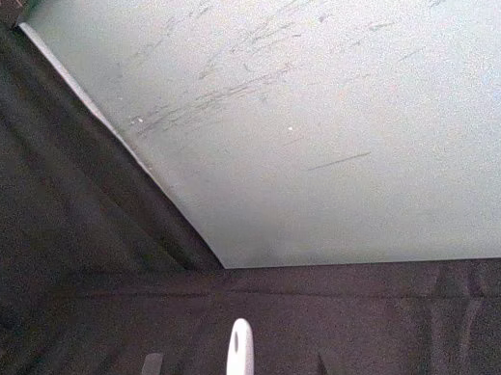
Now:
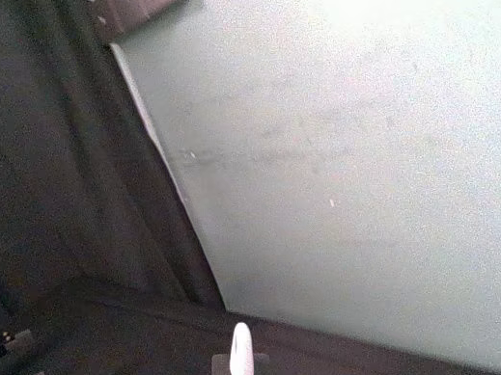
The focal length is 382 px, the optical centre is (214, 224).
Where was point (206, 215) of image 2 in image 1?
[174, 178]
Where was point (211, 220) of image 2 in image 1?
[181, 182]
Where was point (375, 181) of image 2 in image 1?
[326, 91]
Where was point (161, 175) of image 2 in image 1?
[116, 151]
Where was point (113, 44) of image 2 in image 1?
[20, 24]
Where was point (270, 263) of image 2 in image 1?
[251, 209]
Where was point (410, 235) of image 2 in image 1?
[379, 139]
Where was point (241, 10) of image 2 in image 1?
out of view
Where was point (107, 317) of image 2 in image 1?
[93, 308]
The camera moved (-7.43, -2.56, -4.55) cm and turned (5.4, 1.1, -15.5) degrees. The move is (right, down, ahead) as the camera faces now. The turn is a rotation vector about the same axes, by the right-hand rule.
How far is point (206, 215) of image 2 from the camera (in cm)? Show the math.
In image 1: (174, 178)
Lens distortion: small
With the camera's turn undone = (174, 178) rotated by (-5.4, -1.1, 15.5) degrees = (176, 204)
Disparity in x = 176 - 206 = -30 px
Pixels from centre = 176 - 214 = -38 px
Depth = (focal length * move right - pixels from centre * move ahead) / disparity = (382 * (-7.43) - (-38) * (-4.55)) / (-30) = (-2838.26 - 172.9) / (-30) = -3011.16 / (-30) = 100.4 cm
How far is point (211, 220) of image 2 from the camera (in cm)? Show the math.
In image 1: (181, 182)
Lens distortion: small
With the camera's turn undone = (181, 182) rotated by (-5.4, -1.1, 15.5) degrees = (181, 209)
Disparity in x = 181 - 211 = -30 px
Pixels from centre = 181 - 214 = -33 px
Depth = (focal length * move right - pixels from centre * move ahead) / disparity = (382 * (-7.43) - (-33) * (-4.55)) / (-30) = (-2838.26 - 150.15) / (-30) = -2988.41 / (-30) = 99.6 cm
